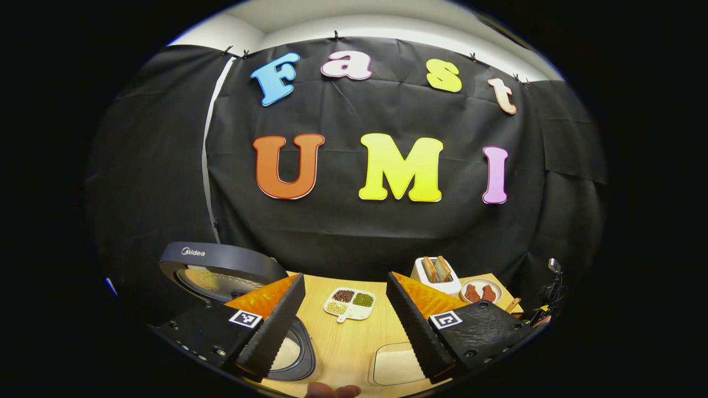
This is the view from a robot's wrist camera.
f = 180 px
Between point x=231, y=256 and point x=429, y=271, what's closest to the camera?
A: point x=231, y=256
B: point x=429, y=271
A

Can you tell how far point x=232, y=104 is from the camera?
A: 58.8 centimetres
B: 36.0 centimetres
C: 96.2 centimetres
A

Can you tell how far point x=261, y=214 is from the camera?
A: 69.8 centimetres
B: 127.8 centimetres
A

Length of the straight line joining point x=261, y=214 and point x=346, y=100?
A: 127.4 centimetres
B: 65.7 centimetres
B

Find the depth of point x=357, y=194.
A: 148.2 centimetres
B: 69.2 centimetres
B

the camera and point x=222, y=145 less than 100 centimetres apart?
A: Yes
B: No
A

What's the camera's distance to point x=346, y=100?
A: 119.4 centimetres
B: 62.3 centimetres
B

